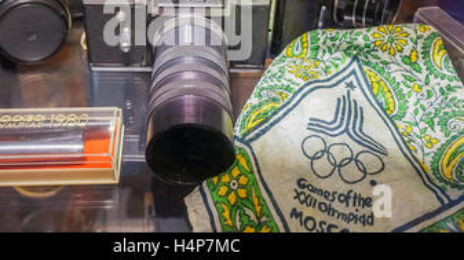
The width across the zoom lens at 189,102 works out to 2 inches.
